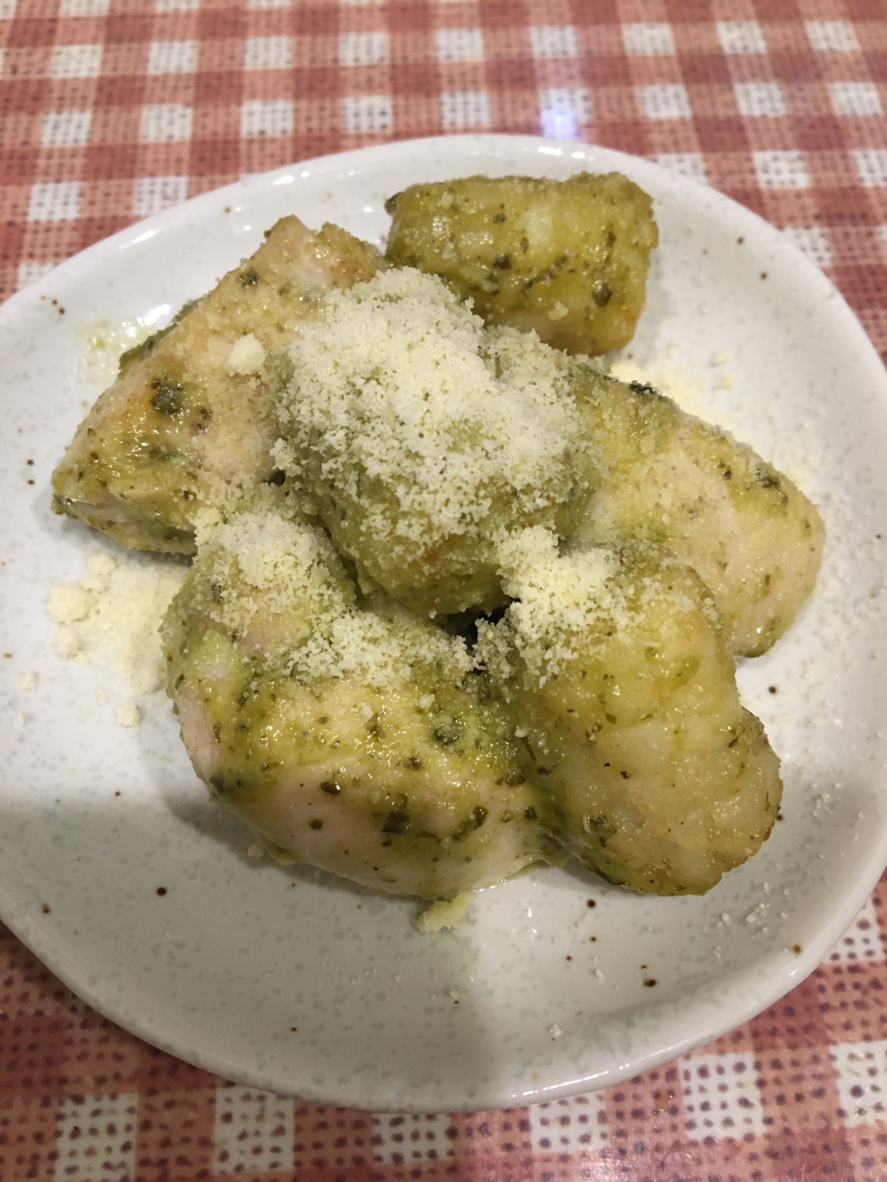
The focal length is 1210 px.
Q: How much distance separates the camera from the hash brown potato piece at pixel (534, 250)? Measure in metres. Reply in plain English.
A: Around 0.198 m.
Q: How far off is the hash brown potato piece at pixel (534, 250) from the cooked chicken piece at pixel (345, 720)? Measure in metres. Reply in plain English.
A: About 0.085 m apart.
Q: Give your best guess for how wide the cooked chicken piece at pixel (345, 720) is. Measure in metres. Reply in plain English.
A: Maybe 0.038 m.
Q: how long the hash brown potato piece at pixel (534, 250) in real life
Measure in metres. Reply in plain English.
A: Probably 0.045 m.
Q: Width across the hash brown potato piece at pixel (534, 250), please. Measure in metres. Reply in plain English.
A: The hash brown potato piece at pixel (534, 250): about 0.024 m.
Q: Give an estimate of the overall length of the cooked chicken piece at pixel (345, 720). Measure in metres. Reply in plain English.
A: It's 0.061 m long.
